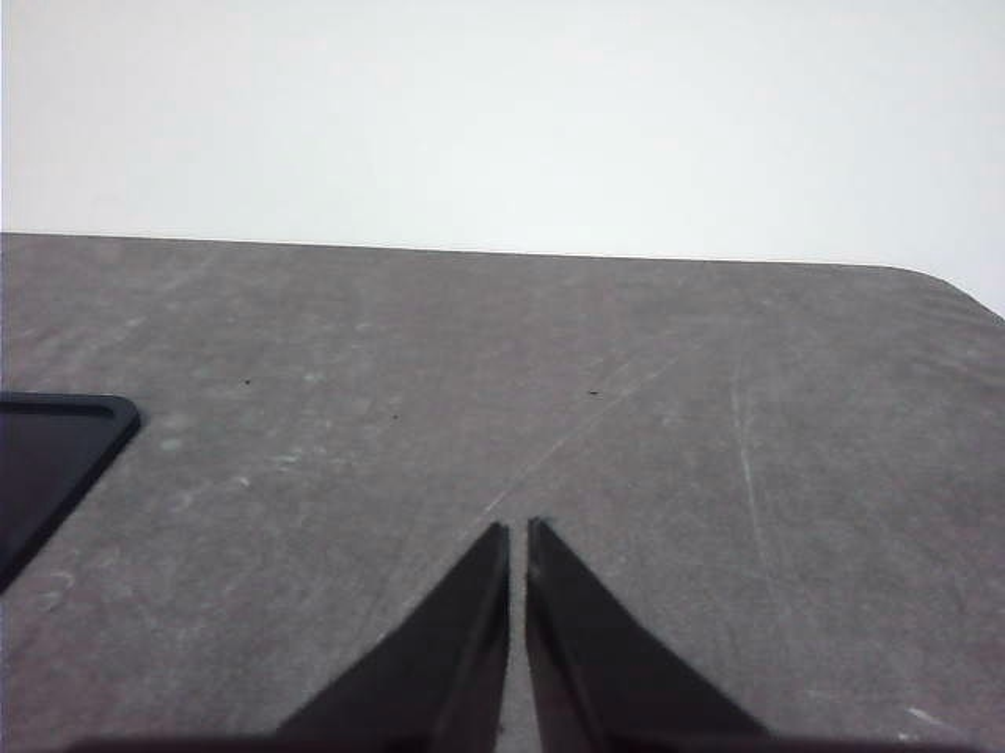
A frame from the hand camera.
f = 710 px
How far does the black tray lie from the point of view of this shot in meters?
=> 0.382 meters.
